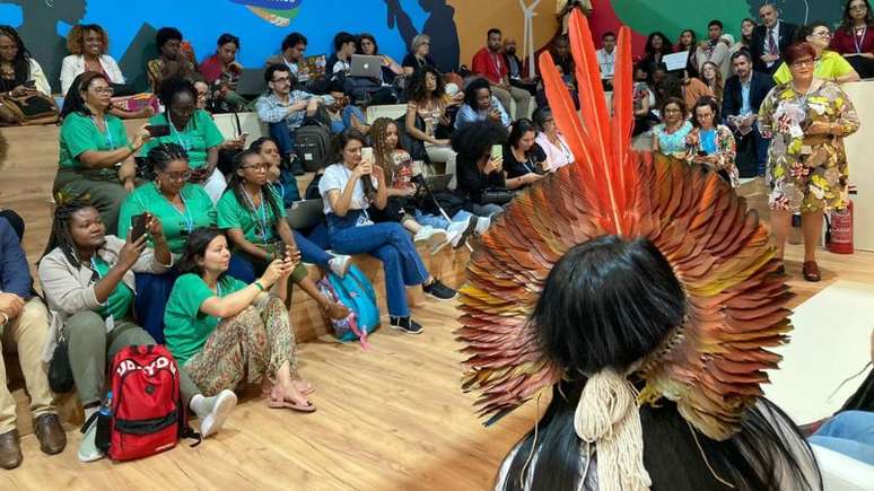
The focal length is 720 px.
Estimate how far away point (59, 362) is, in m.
2.664
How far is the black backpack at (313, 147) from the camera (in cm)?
521.5
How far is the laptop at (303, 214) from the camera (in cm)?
413.3
